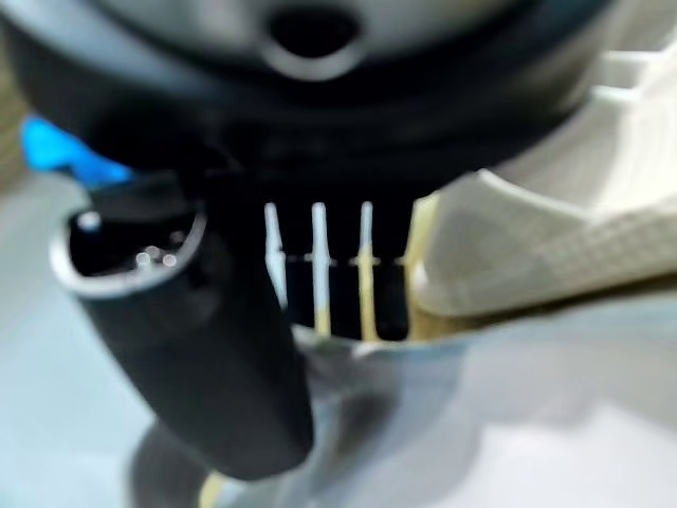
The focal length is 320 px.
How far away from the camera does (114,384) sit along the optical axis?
242 millimetres

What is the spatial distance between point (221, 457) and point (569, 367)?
0.321ft

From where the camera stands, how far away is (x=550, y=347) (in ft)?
0.314

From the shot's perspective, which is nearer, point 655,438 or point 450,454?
point 655,438

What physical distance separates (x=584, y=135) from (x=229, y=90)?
0.146m

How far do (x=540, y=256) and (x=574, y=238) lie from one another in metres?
0.014

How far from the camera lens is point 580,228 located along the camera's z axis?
10.7 centimetres

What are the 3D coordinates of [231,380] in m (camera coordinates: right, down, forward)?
(-0.022, 0.025, 0.068)

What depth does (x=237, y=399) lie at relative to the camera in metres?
0.072

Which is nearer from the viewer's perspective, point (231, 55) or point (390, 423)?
point (231, 55)

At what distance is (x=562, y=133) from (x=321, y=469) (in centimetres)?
16.7

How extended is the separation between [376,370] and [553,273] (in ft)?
0.254

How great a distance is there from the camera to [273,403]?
7.7 cm

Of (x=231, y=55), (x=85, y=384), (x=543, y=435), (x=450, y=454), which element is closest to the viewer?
(x=231, y=55)

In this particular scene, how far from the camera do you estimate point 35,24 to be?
0.039 m

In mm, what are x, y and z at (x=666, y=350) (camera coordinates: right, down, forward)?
(86, 22, 80)

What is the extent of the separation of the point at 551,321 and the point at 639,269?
0.101ft

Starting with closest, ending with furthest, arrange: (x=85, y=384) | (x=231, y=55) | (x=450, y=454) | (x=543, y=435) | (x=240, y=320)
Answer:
(x=231, y=55)
(x=240, y=320)
(x=543, y=435)
(x=450, y=454)
(x=85, y=384)

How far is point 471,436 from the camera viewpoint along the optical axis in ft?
0.326

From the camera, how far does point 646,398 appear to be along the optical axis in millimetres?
73

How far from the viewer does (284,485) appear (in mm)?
118

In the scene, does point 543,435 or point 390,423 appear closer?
point 543,435

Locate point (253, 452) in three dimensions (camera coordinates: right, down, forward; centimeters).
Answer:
(-2.1, 4.9, 8.3)
